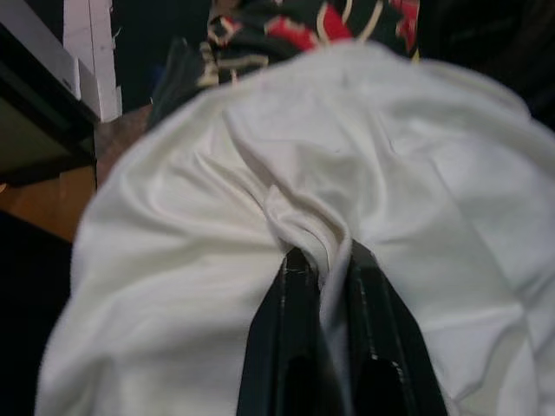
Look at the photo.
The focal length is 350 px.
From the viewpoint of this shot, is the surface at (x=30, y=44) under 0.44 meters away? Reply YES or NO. NO.
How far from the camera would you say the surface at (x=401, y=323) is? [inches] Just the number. 3.0
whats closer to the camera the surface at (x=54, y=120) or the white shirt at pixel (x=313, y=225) white shirt at pixel (x=313, y=225)
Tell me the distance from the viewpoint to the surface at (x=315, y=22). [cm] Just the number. 24.3
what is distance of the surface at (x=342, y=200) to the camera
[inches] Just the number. 4.6
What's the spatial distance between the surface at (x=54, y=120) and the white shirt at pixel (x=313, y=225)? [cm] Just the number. 110.3
